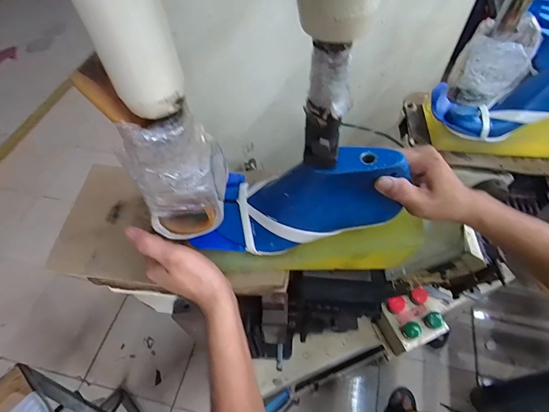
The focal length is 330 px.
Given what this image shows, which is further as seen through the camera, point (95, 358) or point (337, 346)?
point (95, 358)

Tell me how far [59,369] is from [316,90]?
1.663 metres

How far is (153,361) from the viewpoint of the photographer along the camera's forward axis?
140.3 centimetres

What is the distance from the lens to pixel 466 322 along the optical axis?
55.59 inches

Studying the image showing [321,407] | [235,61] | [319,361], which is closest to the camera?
[235,61]

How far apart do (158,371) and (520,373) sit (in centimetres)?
149.0

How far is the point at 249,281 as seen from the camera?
0.452m

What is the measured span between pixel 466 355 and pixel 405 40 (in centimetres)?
128.7

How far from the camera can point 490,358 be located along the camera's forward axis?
4.395ft

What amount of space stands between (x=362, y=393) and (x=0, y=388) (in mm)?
1184

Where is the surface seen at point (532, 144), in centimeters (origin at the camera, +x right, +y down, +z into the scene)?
(49.0, -11.7, 60.9)

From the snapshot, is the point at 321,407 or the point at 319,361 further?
the point at 321,407

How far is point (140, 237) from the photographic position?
0.370m

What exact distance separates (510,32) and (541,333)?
1.440 meters

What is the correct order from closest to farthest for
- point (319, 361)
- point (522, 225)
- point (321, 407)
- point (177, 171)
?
point (177, 171) < point (522, 225) < point (319, 361) < point (321, 407)

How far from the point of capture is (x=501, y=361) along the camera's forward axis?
1.333 meters

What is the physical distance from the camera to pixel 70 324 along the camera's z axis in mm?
1505

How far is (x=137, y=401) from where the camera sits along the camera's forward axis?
130.3 cm

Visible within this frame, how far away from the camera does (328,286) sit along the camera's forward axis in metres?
0.462

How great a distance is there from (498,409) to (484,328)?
33.4 centimetres

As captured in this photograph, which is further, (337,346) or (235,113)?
(337,346)

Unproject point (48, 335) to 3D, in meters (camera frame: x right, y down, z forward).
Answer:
(-0.997, 0.570, 1.483)

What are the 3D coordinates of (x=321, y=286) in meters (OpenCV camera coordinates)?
(0.067, 0.113, 0.461)
